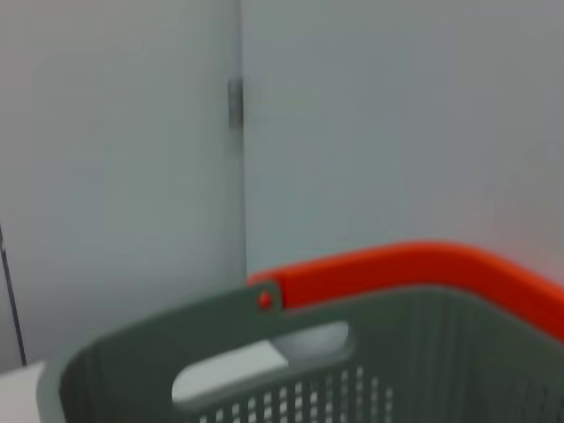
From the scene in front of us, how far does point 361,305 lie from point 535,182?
0.116 metres

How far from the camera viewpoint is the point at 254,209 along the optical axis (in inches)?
26.87

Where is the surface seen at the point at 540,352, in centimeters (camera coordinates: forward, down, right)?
(37.9, 7.5, 13.8)

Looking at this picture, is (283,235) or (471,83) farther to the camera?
(283,235)

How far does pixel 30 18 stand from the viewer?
56.1 cm

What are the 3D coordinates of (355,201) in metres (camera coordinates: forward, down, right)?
(0.528, -0.007, 0.056)

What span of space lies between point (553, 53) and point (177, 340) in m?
0.236

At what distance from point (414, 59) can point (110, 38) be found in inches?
10.90

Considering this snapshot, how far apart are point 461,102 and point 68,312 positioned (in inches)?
17.18

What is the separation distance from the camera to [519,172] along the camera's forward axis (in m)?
0.390

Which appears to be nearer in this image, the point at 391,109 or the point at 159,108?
the point at 391,109

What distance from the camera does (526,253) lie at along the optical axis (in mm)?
397

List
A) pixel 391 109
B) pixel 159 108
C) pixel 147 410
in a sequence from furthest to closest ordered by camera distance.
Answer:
pixel 159 108 → pixel 391 109 → pixel 147 410

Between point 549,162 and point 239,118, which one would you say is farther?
point 239,118

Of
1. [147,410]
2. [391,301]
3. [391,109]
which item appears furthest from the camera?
[391,109]

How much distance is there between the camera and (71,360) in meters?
0.319

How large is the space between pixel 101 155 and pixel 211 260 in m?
0.163

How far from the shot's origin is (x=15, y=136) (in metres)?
0.591

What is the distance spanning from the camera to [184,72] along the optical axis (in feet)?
2.059

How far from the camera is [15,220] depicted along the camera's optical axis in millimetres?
618

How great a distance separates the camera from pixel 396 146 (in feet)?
1.558

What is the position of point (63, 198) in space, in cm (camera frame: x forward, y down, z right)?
(62.8, -1.2, -19.8)

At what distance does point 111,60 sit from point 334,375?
1.130ft
